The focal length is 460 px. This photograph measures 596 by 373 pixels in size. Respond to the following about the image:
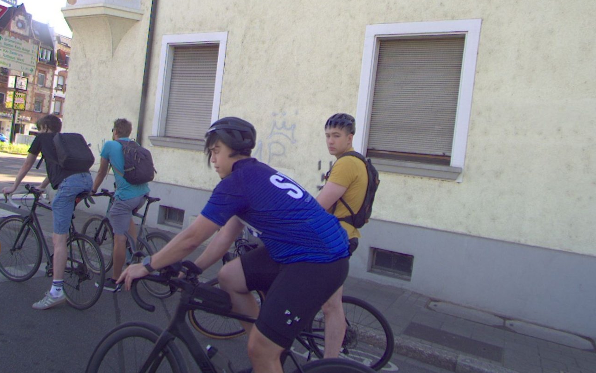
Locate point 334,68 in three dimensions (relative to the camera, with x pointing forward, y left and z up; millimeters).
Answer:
(7117, -554, 1759)

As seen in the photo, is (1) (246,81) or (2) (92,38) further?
(2) (92,38)

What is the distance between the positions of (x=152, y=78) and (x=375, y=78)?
4339mm

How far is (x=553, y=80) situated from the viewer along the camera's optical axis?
19.7ft

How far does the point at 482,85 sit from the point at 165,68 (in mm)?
5506

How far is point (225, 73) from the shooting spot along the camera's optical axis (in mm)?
7899

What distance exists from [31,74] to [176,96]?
447 cm

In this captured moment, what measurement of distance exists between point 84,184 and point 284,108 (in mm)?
3952

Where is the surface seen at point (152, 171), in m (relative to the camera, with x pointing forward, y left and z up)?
(4.85, 1.59, 0.16)

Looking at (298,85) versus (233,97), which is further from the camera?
(233,97)

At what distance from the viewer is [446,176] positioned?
20.9ft

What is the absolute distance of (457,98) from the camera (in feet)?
21.5

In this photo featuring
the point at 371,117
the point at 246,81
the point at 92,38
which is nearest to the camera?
the point at 371,117

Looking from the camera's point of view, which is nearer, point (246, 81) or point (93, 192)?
point (93, 192)

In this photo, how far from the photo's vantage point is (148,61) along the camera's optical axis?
28.0ft

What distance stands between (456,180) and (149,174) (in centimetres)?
400

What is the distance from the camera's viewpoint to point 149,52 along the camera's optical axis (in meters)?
8.55

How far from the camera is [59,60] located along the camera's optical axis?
6269 cm

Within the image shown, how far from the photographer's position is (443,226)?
6.47m

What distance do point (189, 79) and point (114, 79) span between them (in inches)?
73.6

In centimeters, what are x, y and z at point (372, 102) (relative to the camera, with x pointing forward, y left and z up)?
(702, -110, 122)

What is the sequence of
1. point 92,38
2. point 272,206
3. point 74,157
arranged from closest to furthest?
point 272,206
point 74,157
point 92,38

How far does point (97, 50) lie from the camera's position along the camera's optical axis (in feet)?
30.4
